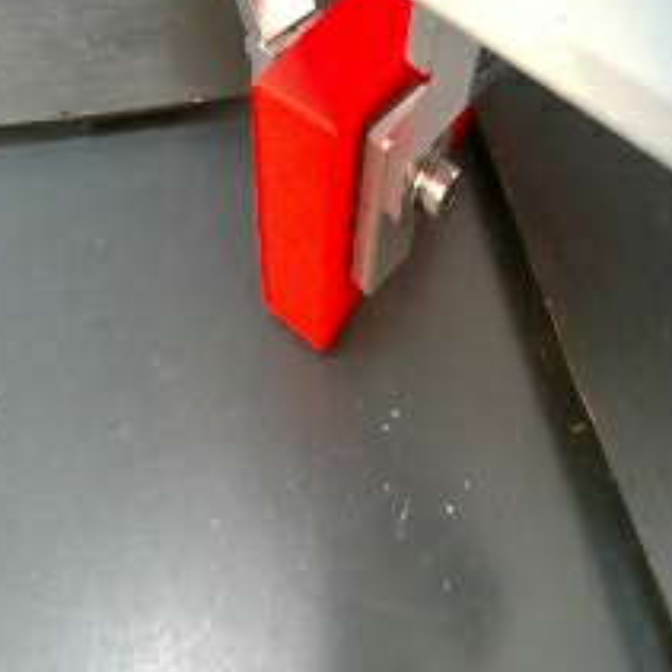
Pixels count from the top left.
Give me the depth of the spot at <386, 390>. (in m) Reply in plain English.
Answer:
The distance from the camera to the spot at <386, 390> is 0.154 m.
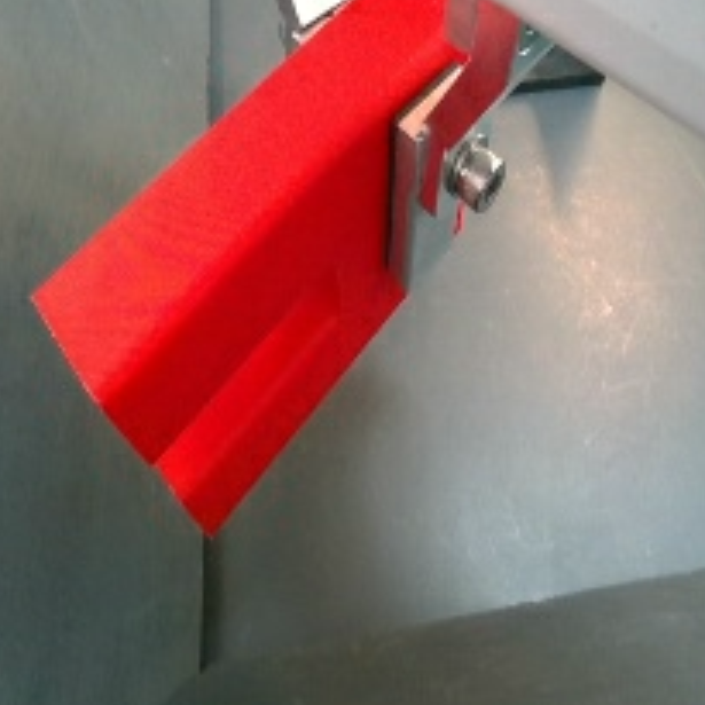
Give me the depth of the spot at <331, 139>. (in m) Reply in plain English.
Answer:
The distance from the camera to the spot at <331, 139> is 0.108 m.
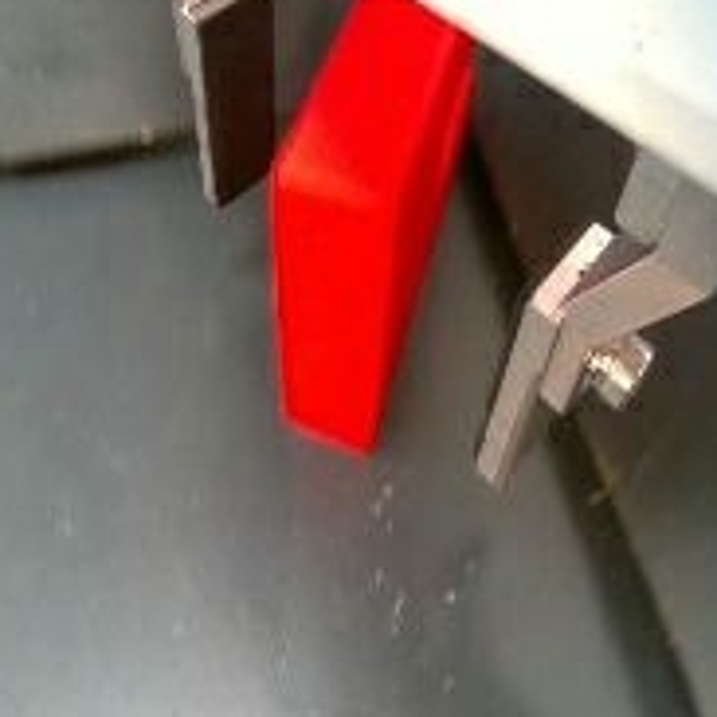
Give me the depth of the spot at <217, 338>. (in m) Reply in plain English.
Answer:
The distance from the camera to the spot at <217, 338> is 0.176 m.
